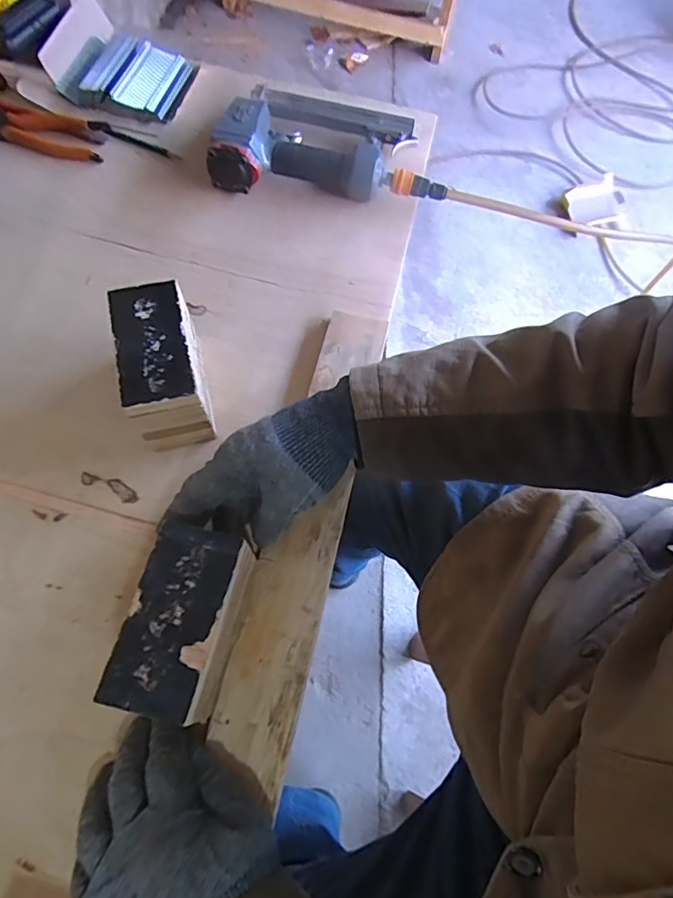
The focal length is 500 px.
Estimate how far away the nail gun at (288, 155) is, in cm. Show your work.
Opposite edges: (211, 132), (383, 167)
Physical span: about 21.1 cm
Span in pixels = sqrt((383 - 211)^2 + (167 - 132)^2) = 176 px
Depth = focal length * physical span / span in pixels = 500 * 21.1 / 176 = 59.9 cm
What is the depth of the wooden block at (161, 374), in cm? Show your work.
Opposite edges: (144, 284), (173, 448)
Physical span: about 15.0 cm
Span in pixels = sqrt((173 - 144)^2 + (448 - 284)^2) = 167 px
Depth = focal length * physical span / span in pixels = 500 * 15.0 / 167 = 44.9 cm
